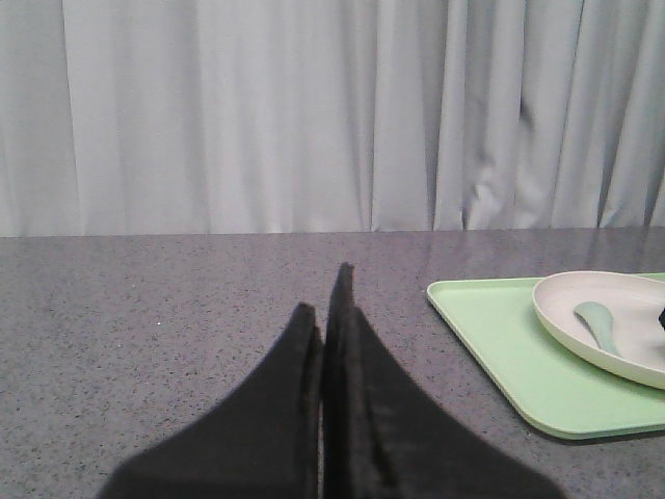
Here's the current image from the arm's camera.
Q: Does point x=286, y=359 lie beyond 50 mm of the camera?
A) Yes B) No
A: A
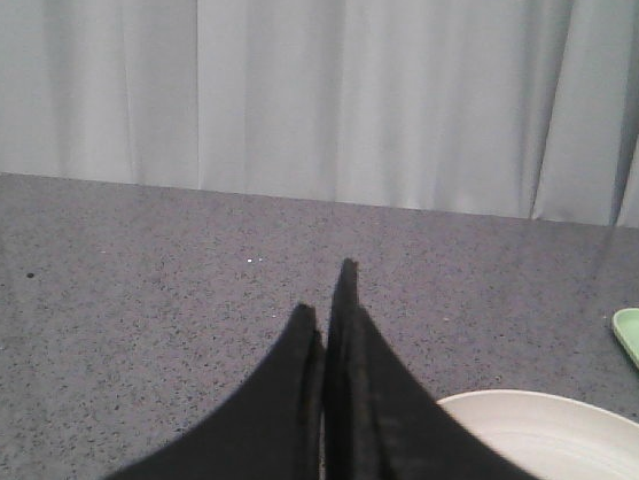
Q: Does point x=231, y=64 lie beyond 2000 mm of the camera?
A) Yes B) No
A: B
